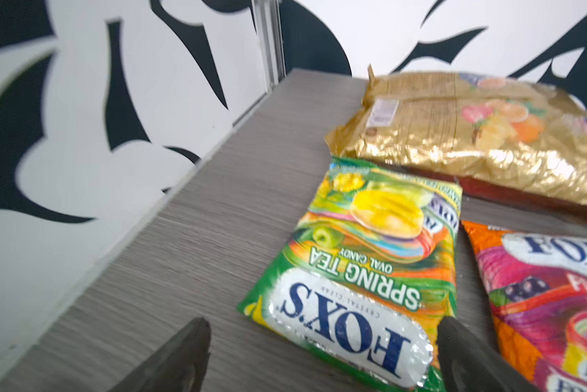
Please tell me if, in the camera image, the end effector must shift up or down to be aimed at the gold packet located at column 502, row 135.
Needs to go up.
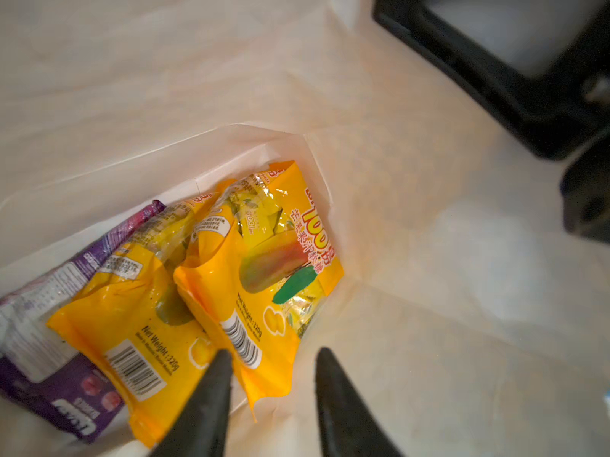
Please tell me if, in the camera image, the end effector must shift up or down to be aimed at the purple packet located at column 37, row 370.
Needs to go down.
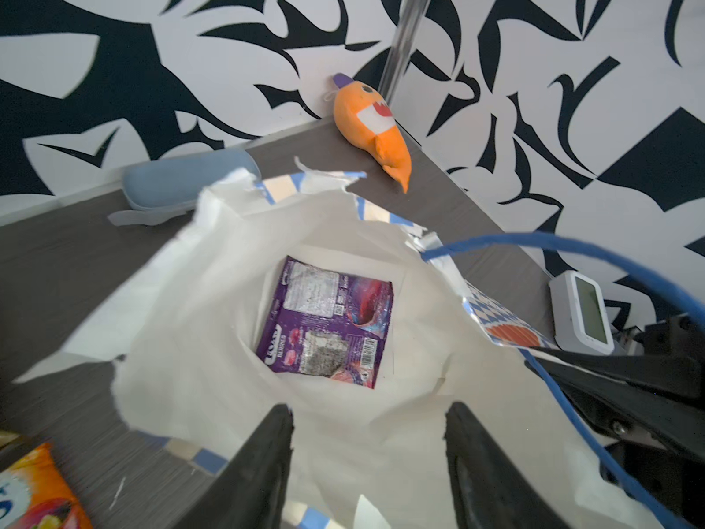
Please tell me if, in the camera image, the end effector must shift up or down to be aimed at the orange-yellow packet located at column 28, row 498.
Needs to go down.
